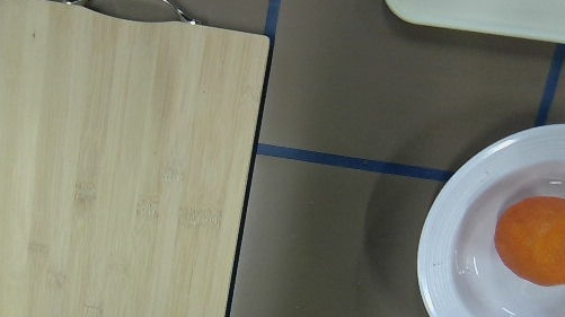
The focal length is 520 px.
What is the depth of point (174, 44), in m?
0.445
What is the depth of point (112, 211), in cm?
47.7
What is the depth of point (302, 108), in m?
0.454
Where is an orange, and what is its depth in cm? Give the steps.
Pixel: (547, 235)
Edges: (547, 196), (547, 284)
Apparent span = 284 - 196 = 88 px
Real span: about 7.1 cm
Depth = focal length * real span / apparent span = 520 * 7.1 / 88 = 42.0 cm
